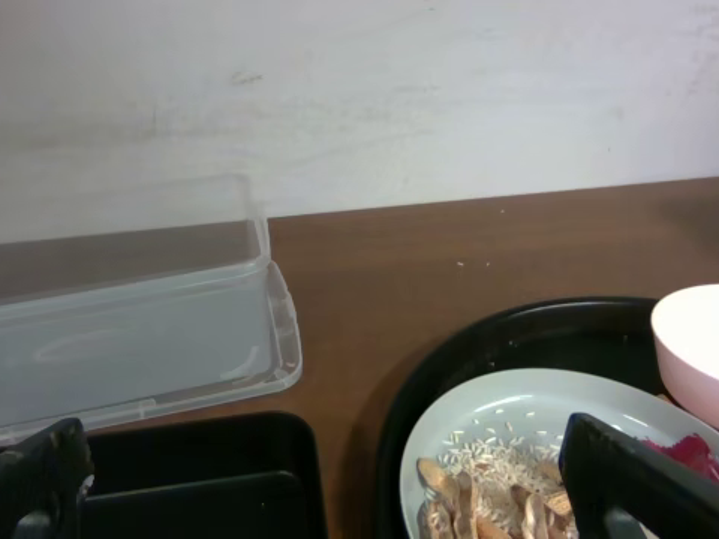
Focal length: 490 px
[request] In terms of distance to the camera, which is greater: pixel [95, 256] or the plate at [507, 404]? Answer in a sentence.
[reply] The farther one is pixel [95, 256].
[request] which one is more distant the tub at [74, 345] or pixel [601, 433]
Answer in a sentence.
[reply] It's the tub at [74, 345].
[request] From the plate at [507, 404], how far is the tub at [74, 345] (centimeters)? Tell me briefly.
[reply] roughly 27.2 cm
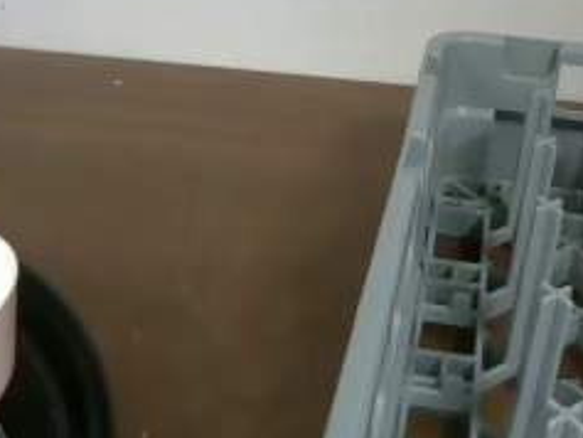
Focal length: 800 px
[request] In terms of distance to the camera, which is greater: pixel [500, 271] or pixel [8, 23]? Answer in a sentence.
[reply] The farther one is pixel [8, 23].
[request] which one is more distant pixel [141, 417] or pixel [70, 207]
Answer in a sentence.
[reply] It's pixel [70, 207].
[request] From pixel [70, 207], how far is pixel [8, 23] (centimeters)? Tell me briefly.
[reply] roughly 25.4 cm
